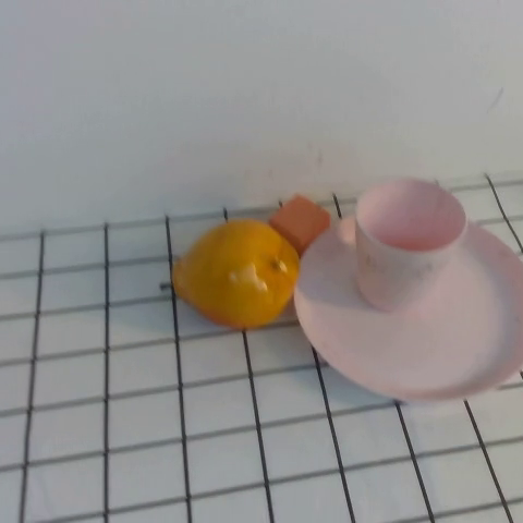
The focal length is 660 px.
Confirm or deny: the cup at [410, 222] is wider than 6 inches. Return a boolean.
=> False
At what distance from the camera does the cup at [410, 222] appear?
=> 51.0 centimetres.
